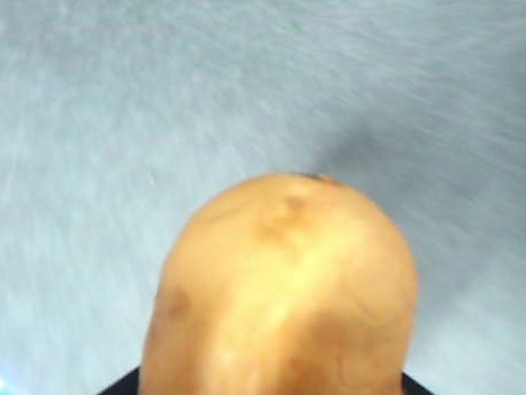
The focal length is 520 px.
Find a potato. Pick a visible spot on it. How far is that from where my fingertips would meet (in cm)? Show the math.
Where the fingertips would meet: at (274, 371), depth ≈ 13.4 cm
Potato: at (277, 341), depth ≈ 8.3 cm
Forward = object depth − fingertip depth = 8.3 − 13.4 = -5.1 cm
Right of the fingertips ≈ 0.1 cm
Down from the fingertips ≈ -1.5 cm
Straight-line distance = √(forward² + right² + down²) = √((-5.1)² + 0.1² + (-1.5)²) = 5.3 cm
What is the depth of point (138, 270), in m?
0.20
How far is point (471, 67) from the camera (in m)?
0.17
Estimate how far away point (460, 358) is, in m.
0.19
